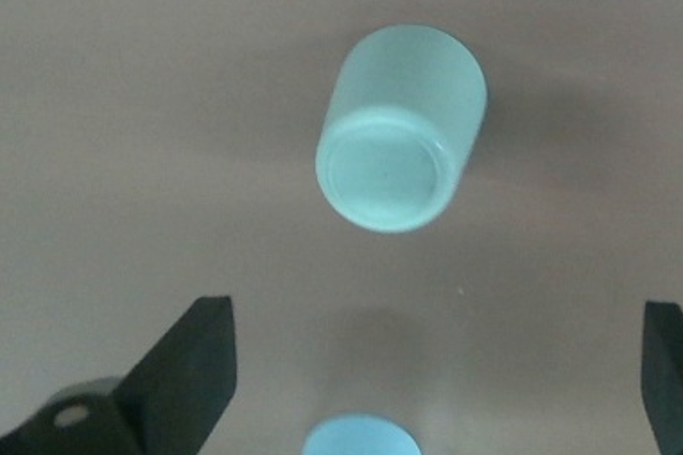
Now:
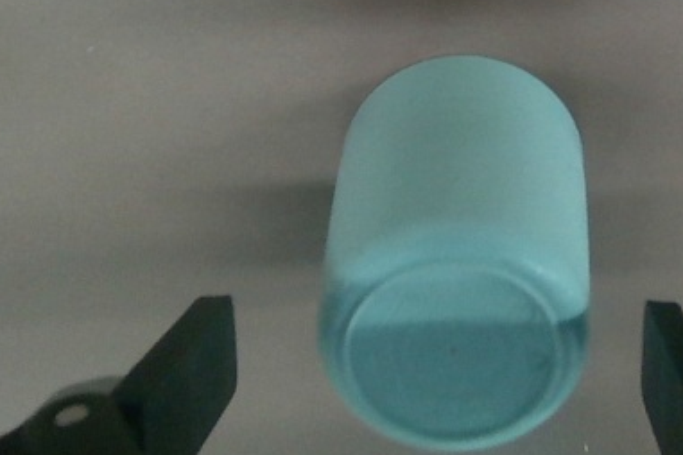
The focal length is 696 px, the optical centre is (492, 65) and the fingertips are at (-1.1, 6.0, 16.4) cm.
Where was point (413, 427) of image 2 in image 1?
[355, 212]
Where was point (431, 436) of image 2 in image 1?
[364, 219]
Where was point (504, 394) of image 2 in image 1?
[407, 201]
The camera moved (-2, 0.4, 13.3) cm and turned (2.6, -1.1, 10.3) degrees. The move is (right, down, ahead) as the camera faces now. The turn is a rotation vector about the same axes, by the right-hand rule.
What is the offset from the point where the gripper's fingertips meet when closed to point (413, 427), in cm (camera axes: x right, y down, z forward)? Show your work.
In image 1: (355, 212)
Lens distortion: small
With the camera's turn undone = (355, 212) rotated by (-2.6, 1.1, -10.3) degrees = (399, 266)
Shift in y = 266 - 427 = -161 px
Pixels from centre = 266 - 65 = 201 px
Depth = (focal length * move down - pixels from centre * move ahead) / shift = (696 * 0.4 - 201 * 13.3) / (-161) = (278.4 - 2673.3) / (-161) = -2394.9 / (-161) = 14.9 cm
Right of the camera = (x - centre x) * depth / focal length = (413 - 492) * 14.9 / 696 = -1.7 cm
Down from the camera = (y - centre y) * depth / focal length = (427 - 65) * 14.9 / 696 = 7.7 cm
Offset = (right, down, depth) - fingertips = (-1.7, 7.7, 14.9) - (-1.1, 6.0, 16.4) = (-0.6, 1.7, -1.5) cm
Would the fingertips close on that exact spot? maybe
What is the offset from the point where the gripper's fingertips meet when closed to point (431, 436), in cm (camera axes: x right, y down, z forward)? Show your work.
In image 1: (364, 219)
Lens distortion: small
With the camera's turn undone = (364, 219) rotated by (-2.6, 1.1, -10.3) degrees = (409, 271)
Shift in y = 271 - 436 = -165 px
Pixels from centre = 271 - 65 = 206 px
Depth = (focal length * move down - pixels from centre * move ahead) / shift = (696 * 0.4 - 206 * 13.3) / (-165) = (278.4 - 2739.8) / (-165) = -2461.4 / (-165) = 14.9 cm
Right of the camera = (x - centre x) * depth / focal length = (431 - 492) * 14.9 / 696 = -1.3 cm
Down from the camera = (y - centre y) * depth / focal length = (436 - 65) * 14.9 / 696 = 7.9 cm
Offset = (right, down, depth) - fingertips = (-1.3, 7.9, 14.9) - (-1.1, 6.0, 16.4) = (-0.2, 1.9, -1.5) cm
Would the fingertips close on that exact spot? no
